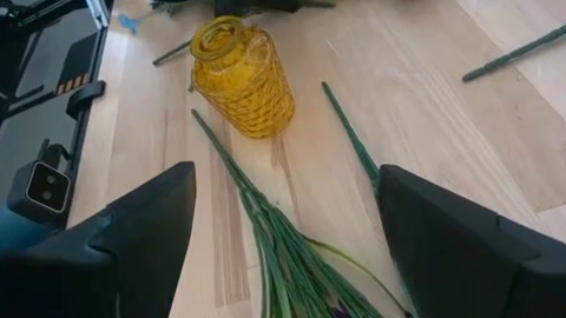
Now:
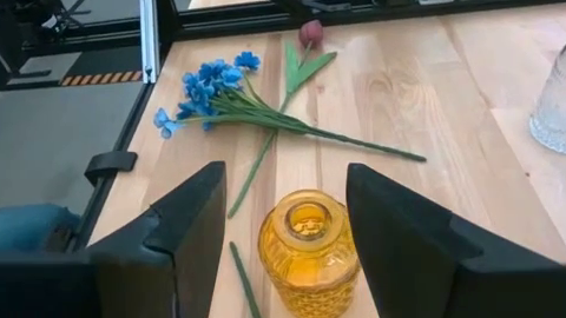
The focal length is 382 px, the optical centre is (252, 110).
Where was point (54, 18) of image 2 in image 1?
[4, 8]
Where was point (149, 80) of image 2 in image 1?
[102, 25]
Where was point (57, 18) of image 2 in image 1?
[7, 8]
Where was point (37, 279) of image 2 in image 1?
on the gripper
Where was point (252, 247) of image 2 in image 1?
[211, 108]
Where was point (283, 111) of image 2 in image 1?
hidden
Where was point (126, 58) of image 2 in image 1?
hidden
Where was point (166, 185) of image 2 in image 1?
[134, 94]
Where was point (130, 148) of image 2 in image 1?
[98, 81]
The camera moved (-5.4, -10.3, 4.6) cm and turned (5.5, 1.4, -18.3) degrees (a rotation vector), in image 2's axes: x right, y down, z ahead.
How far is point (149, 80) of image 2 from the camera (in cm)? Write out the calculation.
Match in image 1: (102, 25)
Lens distortion: small
Corrected for the turn = (102, 25) rotated by (-5.5, -1.4, 18.3) degrees = (123, 18)
Shift in y = 18 - 80 = -62 px
Pixels from centre = 18 - 110 = -92 px
Depth = (focal length * move down - pixels from centre * move ahead) / shift = (382 * (-10.3) - (-92) * 4.6) / (-62) = (-3934.6 - (-423.2)) / (-62) = -3511.4 / (-62) = 56.6 cm
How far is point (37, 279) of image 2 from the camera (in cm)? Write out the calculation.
Match in image 1: it moves with the camera, so can't triangulate
Depth ≈ 3.5 cm
